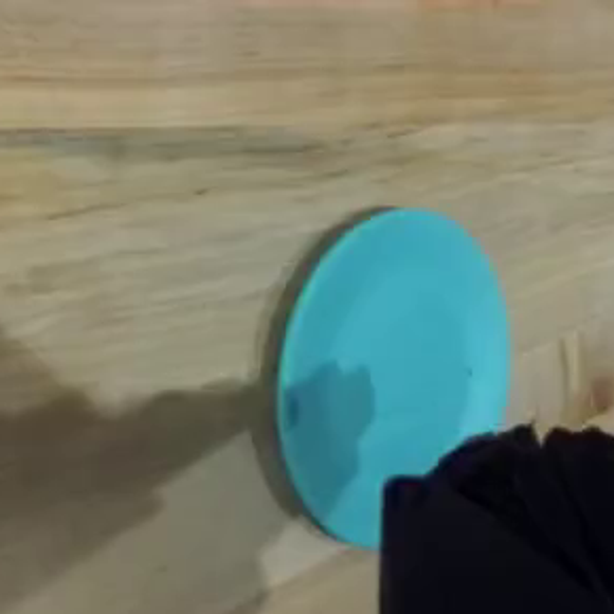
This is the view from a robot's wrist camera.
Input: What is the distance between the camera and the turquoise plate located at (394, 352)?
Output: The turquoise plate located at (394, 352) is at a depth of 26.0 cm.
